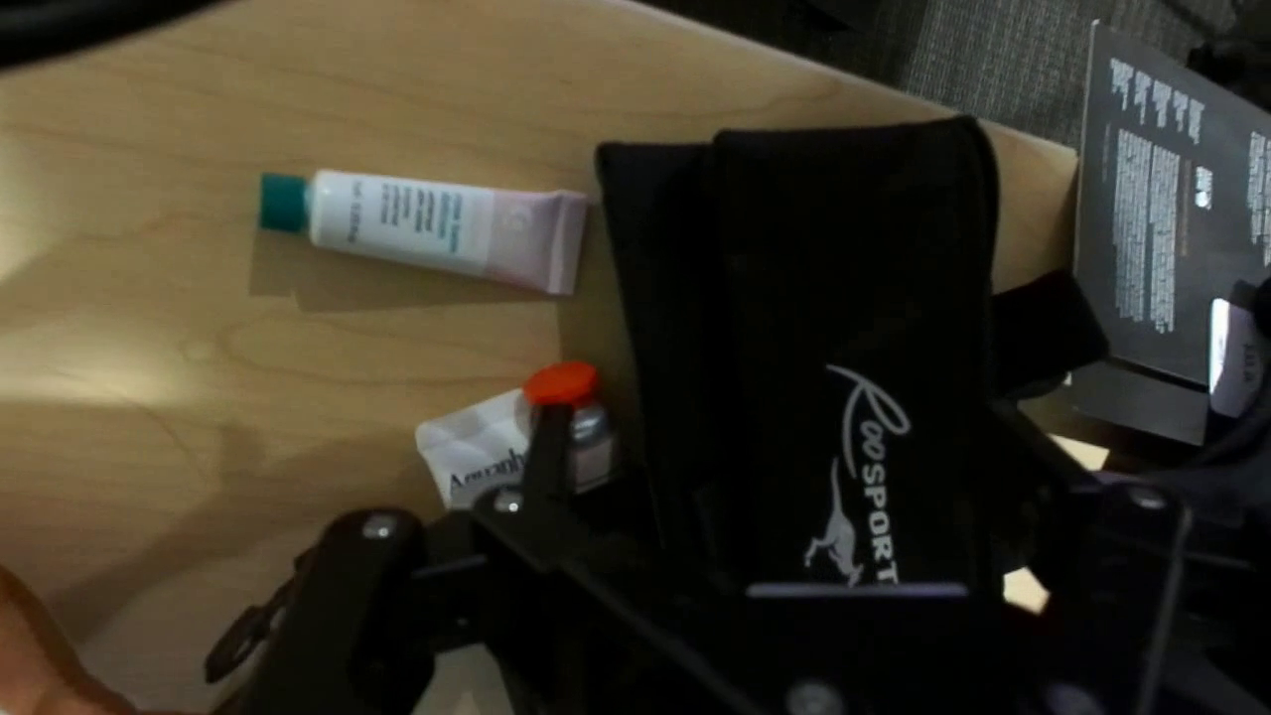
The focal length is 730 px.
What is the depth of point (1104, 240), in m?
0.225
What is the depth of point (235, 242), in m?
0.154
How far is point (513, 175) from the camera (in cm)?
17.0
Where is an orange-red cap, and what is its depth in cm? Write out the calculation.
Location: (562, 382)
Edges: (522, 385), (600, 385)
Apparent size = 600 - 522 = 78 px
True size: about 1.8 cm
Depth = focal length * true size / apparent size = 730 * 1.8 / 78 = 16.8 cm
